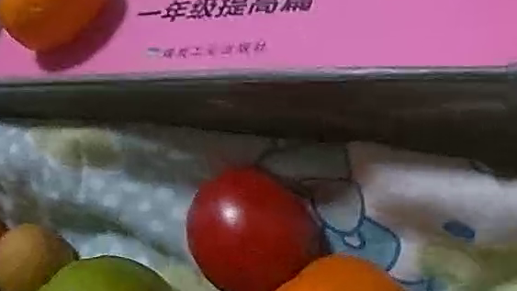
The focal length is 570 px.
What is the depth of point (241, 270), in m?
0.118
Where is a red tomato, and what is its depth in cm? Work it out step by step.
Position in the image: (252, 232)
Edge pixels: (197, 266), (298, 194)
Apparent span = √((298 − 197)² + (266 − 194)²) = 124 px
Real span ≈ 2.7 cm
Distance = focal length × real span ÷ apparent span = 570 × 2.7 ÷ 124 = 12.4 cm
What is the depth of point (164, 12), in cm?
16.8
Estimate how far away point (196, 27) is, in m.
0.159
